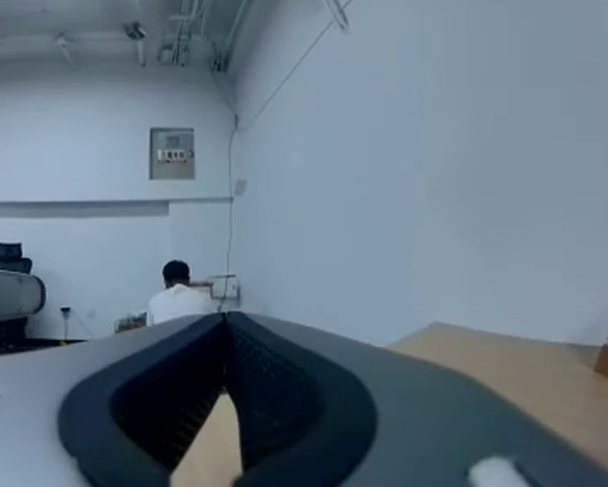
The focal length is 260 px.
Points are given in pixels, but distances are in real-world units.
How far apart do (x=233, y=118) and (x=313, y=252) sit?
179.7 centimetres

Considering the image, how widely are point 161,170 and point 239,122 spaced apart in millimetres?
909

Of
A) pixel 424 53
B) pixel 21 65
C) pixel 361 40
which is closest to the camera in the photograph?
pixel 424 53

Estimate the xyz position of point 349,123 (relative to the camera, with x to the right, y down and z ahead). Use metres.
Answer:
(0.231, -0.543, 1.148)

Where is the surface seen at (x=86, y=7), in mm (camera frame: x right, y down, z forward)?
(-1733, -1962, 1090)

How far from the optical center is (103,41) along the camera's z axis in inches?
57.85

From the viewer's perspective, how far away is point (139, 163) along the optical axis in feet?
6.43

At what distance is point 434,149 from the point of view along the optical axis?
2.744ft

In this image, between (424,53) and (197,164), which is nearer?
(424,53)

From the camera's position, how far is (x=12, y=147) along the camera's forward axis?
4.205 ft

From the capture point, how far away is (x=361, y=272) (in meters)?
1.20

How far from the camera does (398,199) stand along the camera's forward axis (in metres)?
0.99

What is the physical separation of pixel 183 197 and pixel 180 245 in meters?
0.45

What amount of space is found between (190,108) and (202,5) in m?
1.01

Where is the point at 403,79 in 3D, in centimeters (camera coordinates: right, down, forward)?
(40.7, -58.6, 86.4)

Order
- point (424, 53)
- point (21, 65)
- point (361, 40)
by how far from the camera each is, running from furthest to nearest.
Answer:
point (21, 65) → point (361, 40) → point (424, 53)

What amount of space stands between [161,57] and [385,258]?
9.006 ft

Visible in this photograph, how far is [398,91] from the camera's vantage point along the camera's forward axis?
35.33 inches

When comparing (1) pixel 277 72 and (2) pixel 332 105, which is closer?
(2) pixel 332 105

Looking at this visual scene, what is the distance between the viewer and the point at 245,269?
7.737 feet

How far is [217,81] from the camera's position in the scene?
2.33 meters

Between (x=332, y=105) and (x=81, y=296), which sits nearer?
(x=332, y=105)

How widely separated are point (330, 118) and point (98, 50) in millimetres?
2439
